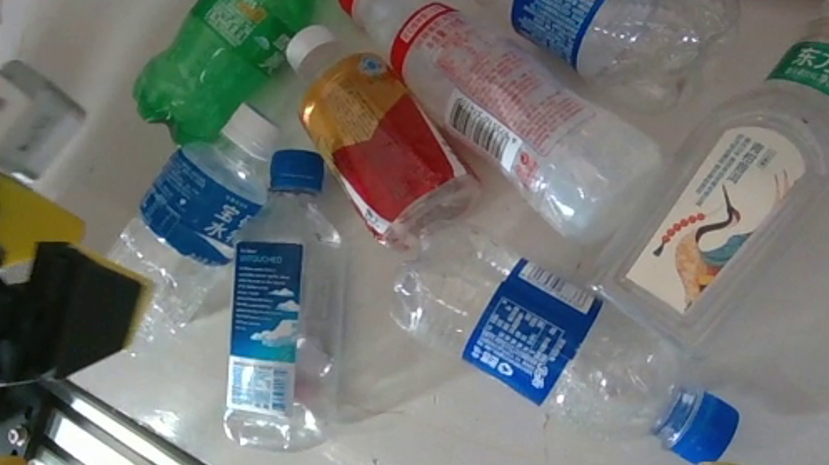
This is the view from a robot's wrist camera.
I'm curious how wide the orange-labelled bottle near (379, 150) is.
(a) 54 mm
(b) 27 mm
a
distance camera the red-capped bottle near (504, 109)
(a) 567 mm
(b) 298 mm
b
i need the depth for the orange-labelled bottle near (379, 150)
(a) 321 mm
(b) 182 mm
a
